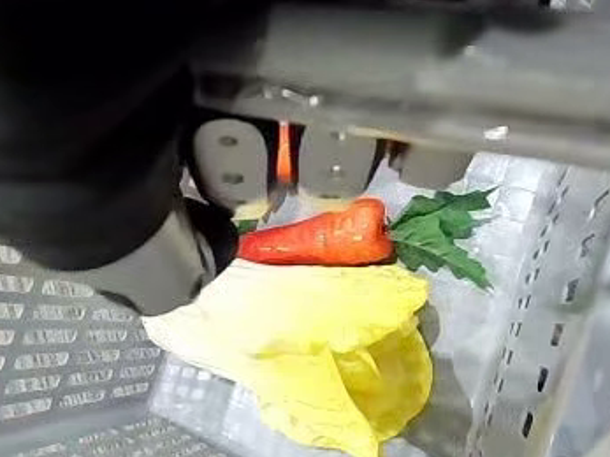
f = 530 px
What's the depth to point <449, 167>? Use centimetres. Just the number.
10.2
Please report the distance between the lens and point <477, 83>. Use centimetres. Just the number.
6.1
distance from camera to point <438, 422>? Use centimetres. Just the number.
34.6
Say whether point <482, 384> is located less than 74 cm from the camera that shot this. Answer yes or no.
yes
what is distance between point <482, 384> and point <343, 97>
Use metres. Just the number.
0.309
